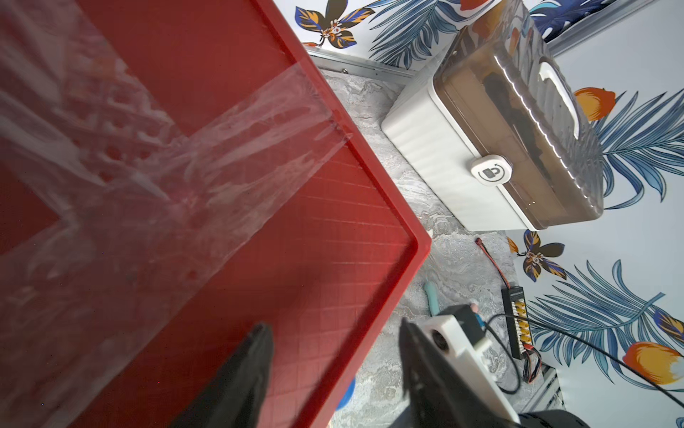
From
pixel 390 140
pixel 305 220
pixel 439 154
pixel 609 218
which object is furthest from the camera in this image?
pixel 609 218

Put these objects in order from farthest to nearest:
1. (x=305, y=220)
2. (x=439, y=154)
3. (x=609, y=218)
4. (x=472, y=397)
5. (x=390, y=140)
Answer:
(x=609, y=218)
(x=390, y=140)
(x=439, y=154)
(x=305, y=220)
(x=472, y=397)

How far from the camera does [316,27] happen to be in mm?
396

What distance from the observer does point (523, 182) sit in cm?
38.3

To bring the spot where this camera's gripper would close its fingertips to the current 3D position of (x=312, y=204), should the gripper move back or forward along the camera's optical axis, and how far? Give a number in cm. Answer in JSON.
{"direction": "forward", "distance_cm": 3.4}

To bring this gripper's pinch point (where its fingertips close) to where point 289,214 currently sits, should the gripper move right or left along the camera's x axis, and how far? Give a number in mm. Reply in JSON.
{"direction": "left", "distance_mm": 24}

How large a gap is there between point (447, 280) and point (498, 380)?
0.23 metres

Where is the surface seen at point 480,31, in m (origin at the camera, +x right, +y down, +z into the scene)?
(0.206, -0.230, 0.343)

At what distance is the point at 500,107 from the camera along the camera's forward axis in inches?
12.96

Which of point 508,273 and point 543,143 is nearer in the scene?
point 543,143

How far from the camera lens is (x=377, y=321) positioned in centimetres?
12.4

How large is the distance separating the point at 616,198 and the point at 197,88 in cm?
78.6

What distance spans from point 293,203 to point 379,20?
42.7 cm

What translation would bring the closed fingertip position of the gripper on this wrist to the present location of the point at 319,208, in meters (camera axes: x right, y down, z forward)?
(-0.010, -0.047, 0.035)

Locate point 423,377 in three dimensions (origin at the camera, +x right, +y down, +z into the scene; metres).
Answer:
(0.029, 0.054, 0.079)

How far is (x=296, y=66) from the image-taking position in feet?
0.44

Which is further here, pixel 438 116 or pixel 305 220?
pixel 438 116

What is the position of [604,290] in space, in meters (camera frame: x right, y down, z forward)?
(0.613, 0.190, 0.548)

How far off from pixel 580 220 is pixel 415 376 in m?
0.47

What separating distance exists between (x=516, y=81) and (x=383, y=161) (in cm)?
21.4

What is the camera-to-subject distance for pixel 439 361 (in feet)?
0.24

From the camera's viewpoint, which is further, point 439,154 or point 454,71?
point 439,154

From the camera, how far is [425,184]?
49.8 centimetres

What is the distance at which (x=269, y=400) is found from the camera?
0.10 metres

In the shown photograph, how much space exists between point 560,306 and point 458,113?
1.972ft

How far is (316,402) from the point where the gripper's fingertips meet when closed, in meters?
0.04

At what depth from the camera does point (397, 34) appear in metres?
0.45
